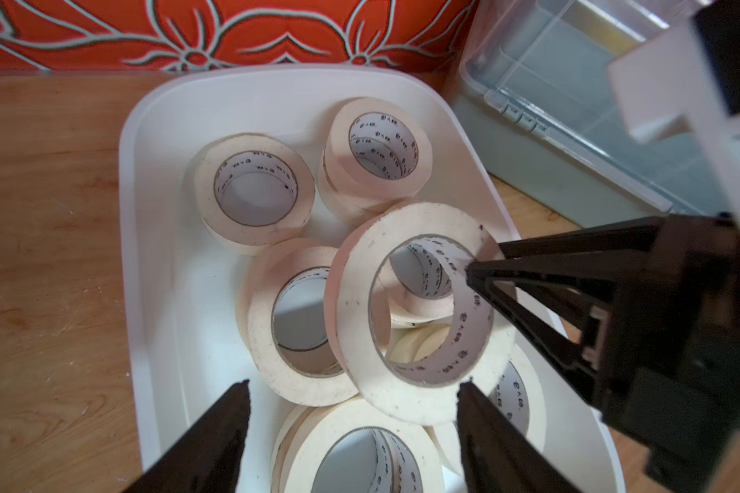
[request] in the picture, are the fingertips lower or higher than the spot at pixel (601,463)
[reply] Higher.
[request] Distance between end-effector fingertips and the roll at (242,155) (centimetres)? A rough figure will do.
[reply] About 26 cm.
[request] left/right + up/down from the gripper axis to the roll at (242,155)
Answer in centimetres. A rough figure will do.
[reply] Left 11 cm, up 3 cm.
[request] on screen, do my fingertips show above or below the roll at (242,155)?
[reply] Below.
